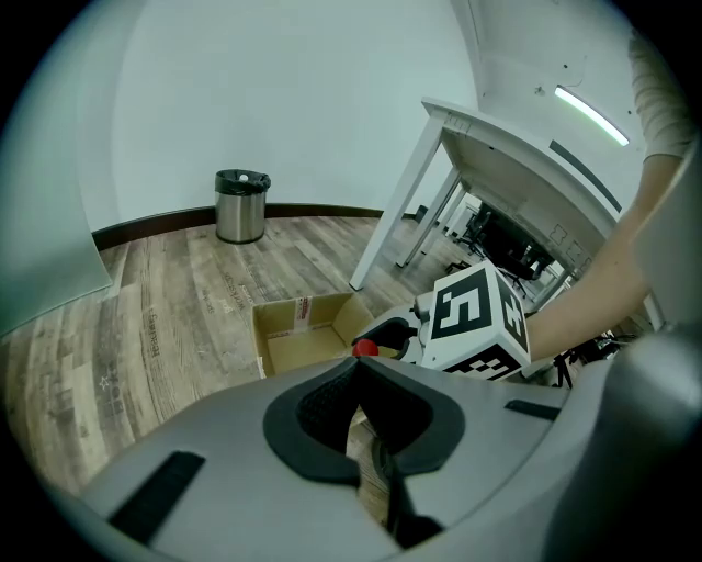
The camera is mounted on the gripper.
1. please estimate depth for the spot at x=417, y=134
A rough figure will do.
roughly 1.3 metres
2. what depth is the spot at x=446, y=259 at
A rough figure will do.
roughly 1.7 metres
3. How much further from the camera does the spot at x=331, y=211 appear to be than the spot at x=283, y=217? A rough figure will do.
roughly 0.3 metres
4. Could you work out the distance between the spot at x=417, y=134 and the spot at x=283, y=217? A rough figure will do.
roughly 1.6 metres
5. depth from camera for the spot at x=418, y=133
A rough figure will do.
roughly 1.3 metres
